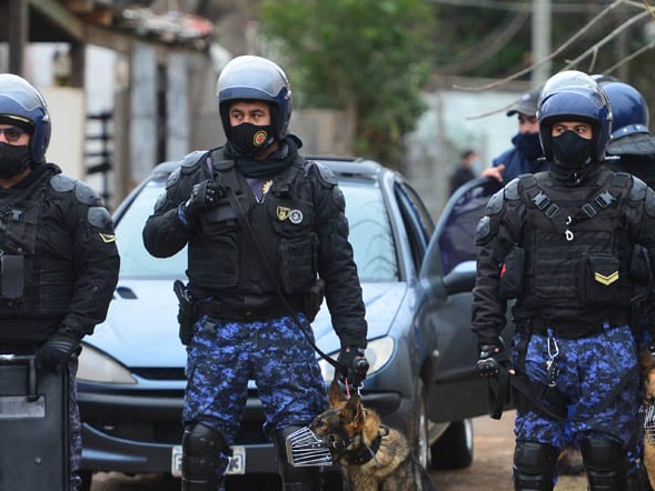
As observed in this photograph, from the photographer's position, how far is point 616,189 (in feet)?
41.1

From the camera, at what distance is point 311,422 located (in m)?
12.2

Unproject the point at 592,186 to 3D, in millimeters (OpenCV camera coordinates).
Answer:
(1052, -236, 12613)

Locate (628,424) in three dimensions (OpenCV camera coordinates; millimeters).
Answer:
(1199, 715, 12626)

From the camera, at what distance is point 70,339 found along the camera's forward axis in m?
12.0

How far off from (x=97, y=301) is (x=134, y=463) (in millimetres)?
3518

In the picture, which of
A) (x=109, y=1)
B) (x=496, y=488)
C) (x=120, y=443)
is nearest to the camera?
(x=120, y=443)

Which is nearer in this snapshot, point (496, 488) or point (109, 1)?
point (496, 488)

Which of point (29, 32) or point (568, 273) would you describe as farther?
point (29, 32)

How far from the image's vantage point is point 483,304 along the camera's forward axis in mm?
12529

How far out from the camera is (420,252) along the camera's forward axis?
727 inches

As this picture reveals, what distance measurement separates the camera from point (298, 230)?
40.8 ft

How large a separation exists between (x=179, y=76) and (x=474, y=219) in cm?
3434

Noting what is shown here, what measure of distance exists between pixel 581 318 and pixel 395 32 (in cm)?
3361

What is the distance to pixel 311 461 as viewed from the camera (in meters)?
12.4

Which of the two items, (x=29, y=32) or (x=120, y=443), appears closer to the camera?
(x=120, y=443)

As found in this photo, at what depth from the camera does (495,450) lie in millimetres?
21576

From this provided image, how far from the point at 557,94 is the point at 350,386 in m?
1.41

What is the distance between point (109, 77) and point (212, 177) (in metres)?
39.5

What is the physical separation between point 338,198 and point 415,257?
17.8 ft

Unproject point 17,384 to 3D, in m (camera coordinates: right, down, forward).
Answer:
(-1.17, 0.53, 12.02)

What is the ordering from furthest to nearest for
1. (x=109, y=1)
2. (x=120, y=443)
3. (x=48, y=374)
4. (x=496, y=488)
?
(x=109, y=1)
(x=496, y=488)
(x=120, y=443)
(x=48, y=374)

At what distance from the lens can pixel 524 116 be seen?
17839 mm
